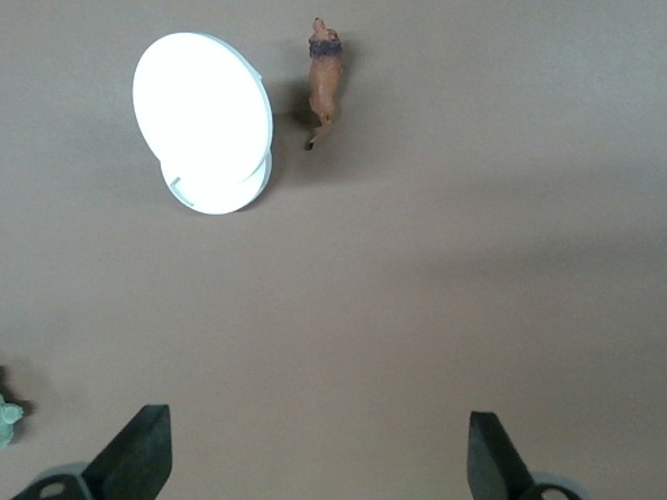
Report the point-to-point distance between the spot at (260, 87) and the spot at (188, 94).
[1] 0.059 m [2] 0.085 m
-> [1] 0.059 m
Work out which of the spot at (222, 182) and the spot at (616, 18) is closer to the camera.
[1] the spot at (616, 18) [2] the spot at (222, 182)
-> [2] the spot at (222, 182)
How far is the spot at (659, 225) from where the picture was taken?
[1] 0.587 m [2] 0.400 m [3] 1.261 m [4] 0.860 m
-> [1] 0.587 m
distance from the spot at (616, 18) to the spot at (222, 182)?
[1] 0.466 m [2] 0.670 m
-> [1] 0.466 m
How far apart, point to point, are the spot at (659, 225) and the spot at (536, 90)?
[1] 0.221 m [2] 0.070 m [3] 0.125 m
-> [1] 0.221 m
